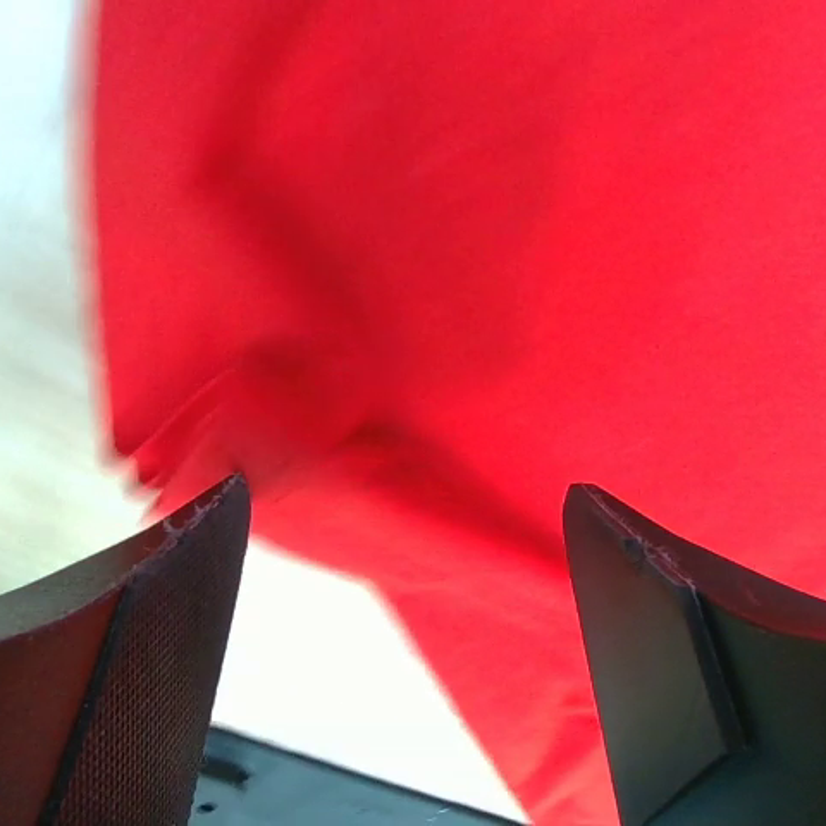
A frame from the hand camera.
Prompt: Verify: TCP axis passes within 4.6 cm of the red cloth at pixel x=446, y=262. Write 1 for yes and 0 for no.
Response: 1

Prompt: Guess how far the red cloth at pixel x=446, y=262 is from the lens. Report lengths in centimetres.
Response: 15.6

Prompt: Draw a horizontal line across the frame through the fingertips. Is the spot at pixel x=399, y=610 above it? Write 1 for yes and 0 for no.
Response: 0

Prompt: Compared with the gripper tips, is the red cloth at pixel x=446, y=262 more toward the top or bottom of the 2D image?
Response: top

